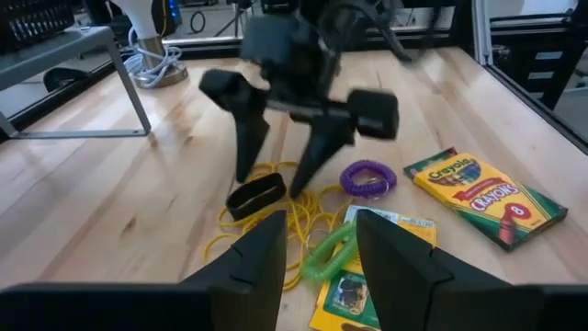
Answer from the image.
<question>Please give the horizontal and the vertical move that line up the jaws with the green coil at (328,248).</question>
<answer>1.3 centimetres right, then 7.6 centimetres down.</answer>
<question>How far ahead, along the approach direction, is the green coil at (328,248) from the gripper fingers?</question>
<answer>9.2 centimetres.</answer>
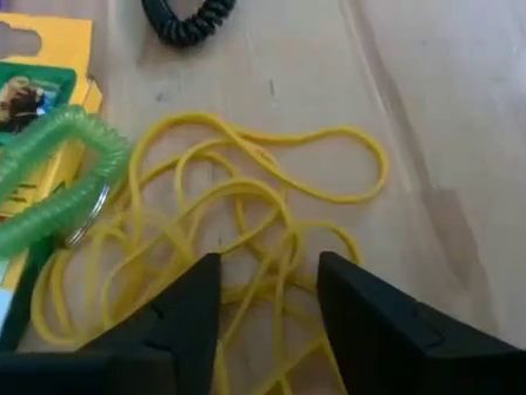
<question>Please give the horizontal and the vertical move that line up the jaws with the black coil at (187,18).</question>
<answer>3.0 centimetres left, then 7.2 centimetres up.</answer>
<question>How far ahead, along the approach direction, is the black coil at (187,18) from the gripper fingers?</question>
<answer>5.9 centimetres.</answer>
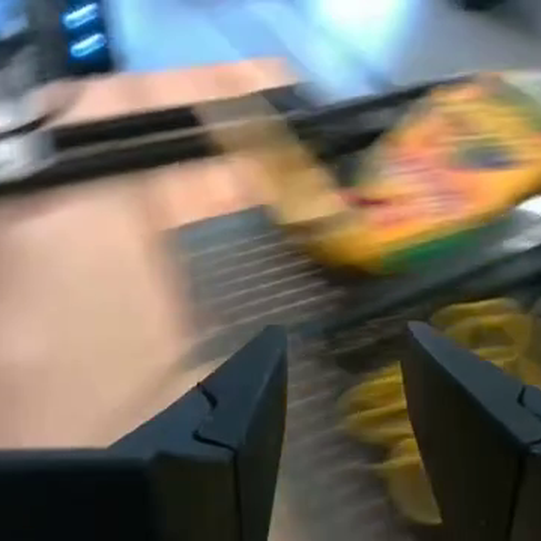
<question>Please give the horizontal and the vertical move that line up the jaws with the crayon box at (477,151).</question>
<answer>7.7 centimetres right, then 2.4 centimetres up.</answer>
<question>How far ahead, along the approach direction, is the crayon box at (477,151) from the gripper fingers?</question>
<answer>16.6 centimetres.</answer>
